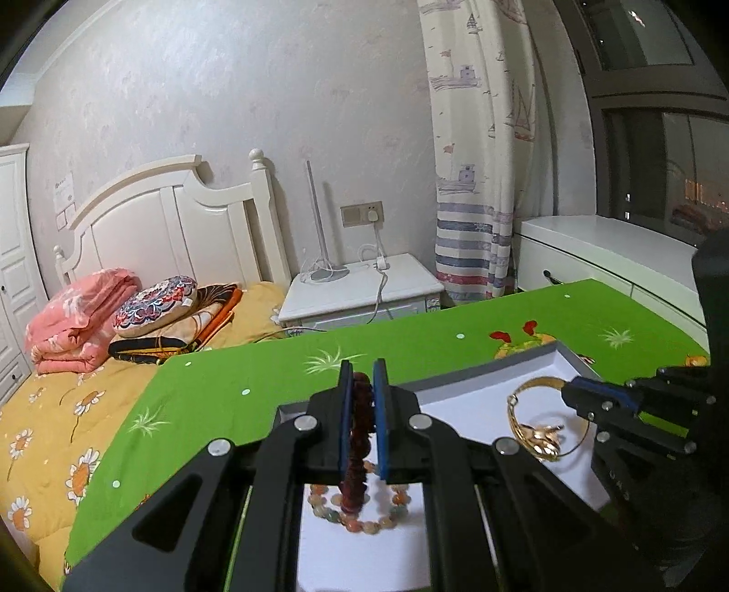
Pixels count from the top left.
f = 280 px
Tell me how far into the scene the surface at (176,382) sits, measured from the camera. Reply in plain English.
The surface at (176,382) sits about 12.9 in away.

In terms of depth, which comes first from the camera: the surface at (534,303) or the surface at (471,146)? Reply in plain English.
The surface at (534,303).

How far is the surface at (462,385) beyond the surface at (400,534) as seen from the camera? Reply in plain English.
It's 4.3 in farther away.

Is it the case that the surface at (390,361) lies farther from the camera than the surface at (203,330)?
no

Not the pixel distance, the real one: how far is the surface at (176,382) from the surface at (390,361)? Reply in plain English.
Roughly 12.0 in.

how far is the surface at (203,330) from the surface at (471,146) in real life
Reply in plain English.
Roughly 41.1 in.

